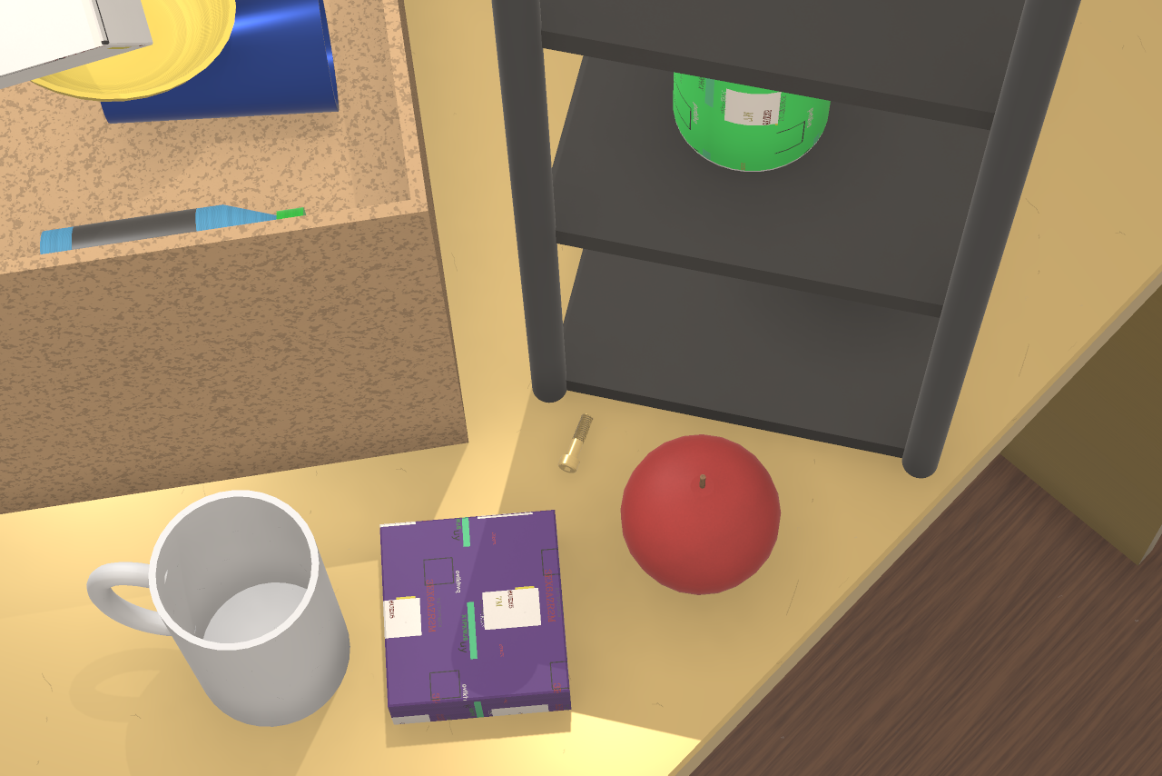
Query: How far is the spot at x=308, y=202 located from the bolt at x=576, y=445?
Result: 19.1 cm.
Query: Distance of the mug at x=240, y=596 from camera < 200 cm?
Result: Yes.
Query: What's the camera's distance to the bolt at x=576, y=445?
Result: 103.3 cm.
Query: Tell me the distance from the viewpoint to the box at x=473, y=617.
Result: 97.6 cm.
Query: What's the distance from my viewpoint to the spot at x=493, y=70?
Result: 113.2 cm.
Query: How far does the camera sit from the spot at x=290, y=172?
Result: 110.6 cm.
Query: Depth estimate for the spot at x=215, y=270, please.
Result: 86.0 cm.
